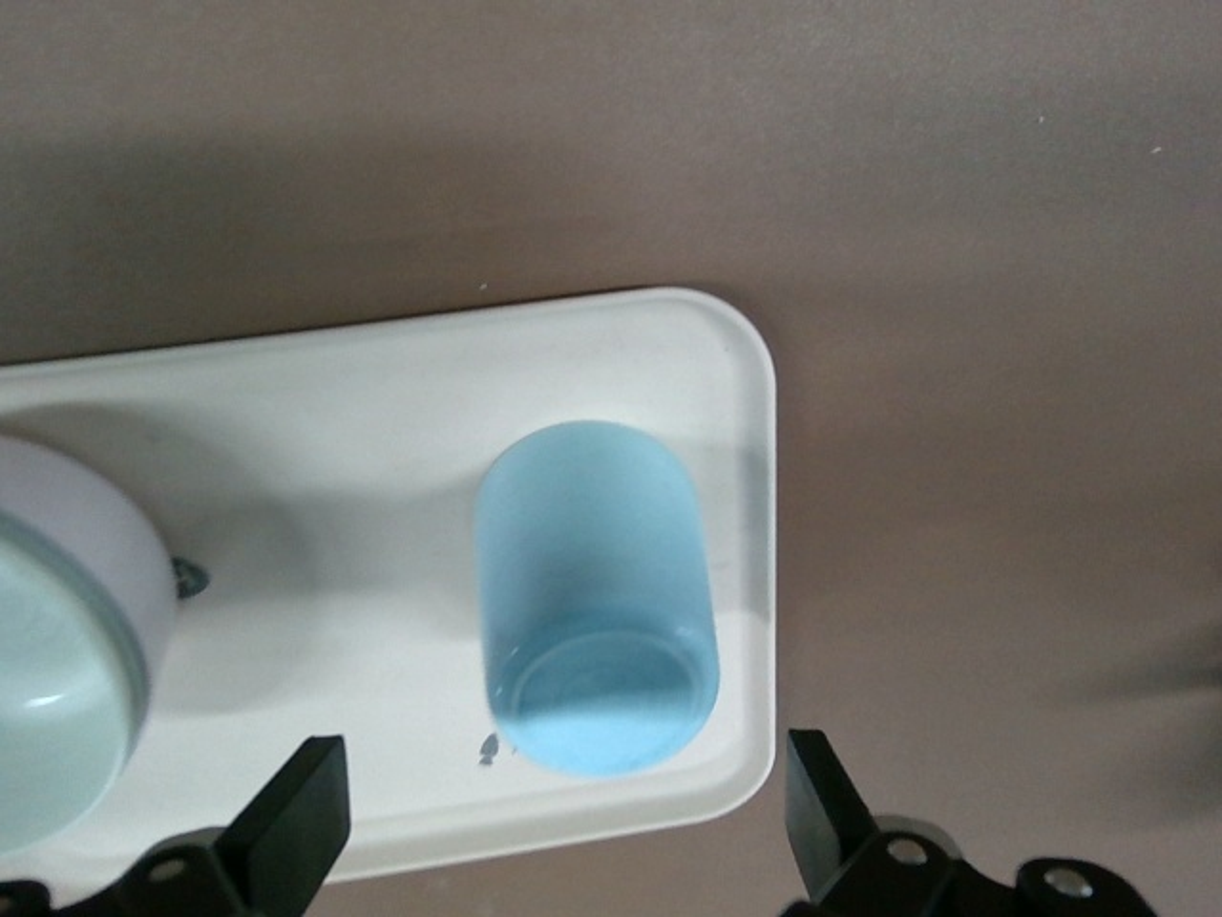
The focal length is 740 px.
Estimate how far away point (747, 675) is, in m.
0.29
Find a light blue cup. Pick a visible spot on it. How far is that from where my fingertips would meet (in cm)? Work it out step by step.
Where the fingertips would meet: at (570, 746), depth: about 16.4 cm
Light blue cup: at (600, 644), depth: about 16.5 cm
Forward = object depth - fingertip depth = 16.5 - 16.4 = 0.1 cm
Right of the fingertips: about 0.7 cm
Down from the fingertips: about -2.3 cm
Straight-line distance = sqrt(forward^2 + right^2 + down^2) = sqrt(0.1^2 + 0.7^2 + (-2.3)^2) = 2.4 cm
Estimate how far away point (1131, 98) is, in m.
0.21
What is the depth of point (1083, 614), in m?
0.29
